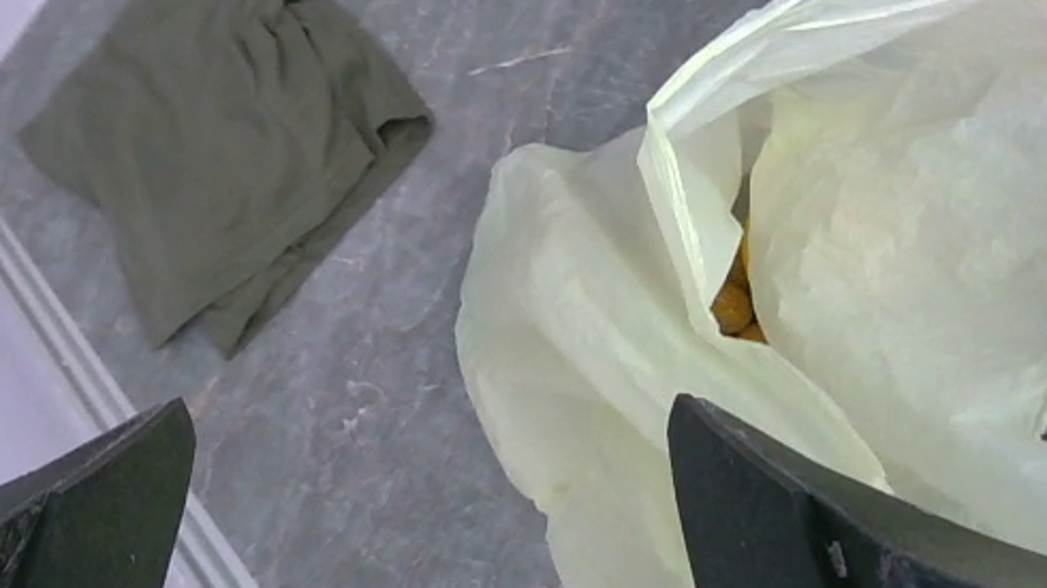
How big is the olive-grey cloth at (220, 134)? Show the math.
True size ≈ 24.3 cm
Endpoints: (115, 252), (338, 3)
Size in pixels = √((338 - 115)² + (252 - 3)²) = 334 px
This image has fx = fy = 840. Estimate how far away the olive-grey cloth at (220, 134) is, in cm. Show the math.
Depth = focal length · true size / size in pixels = 840 · 24.3 / 334 = 61.1 cm
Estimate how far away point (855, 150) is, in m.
0.284
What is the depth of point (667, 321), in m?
0.264
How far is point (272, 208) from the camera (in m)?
0.575
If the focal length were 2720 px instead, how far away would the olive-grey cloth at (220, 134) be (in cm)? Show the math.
Depth = focal length · true size / size in pixels = 2720 · 24.3 / 334 = 197.9 cm
